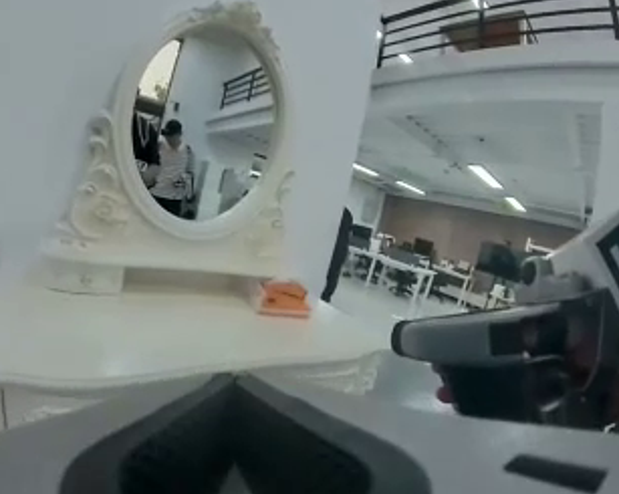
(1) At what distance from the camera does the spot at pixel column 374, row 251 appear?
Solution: 7144 millimeters, roughly.
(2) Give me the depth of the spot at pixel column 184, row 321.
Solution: Roughly 613 millimeters.
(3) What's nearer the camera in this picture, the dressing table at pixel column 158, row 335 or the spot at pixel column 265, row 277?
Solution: The closer one is the dressing table at pixel column 158, row 335.
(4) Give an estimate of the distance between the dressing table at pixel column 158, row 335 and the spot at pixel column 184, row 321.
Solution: It's about 99 millimeters.
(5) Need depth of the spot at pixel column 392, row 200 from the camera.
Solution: 7023 millimeters, roughly.
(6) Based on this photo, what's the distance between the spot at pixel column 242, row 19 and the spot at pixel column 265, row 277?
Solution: My estimate is 753 millimeters.
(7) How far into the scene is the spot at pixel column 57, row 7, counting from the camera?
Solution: About 434 millimeters.
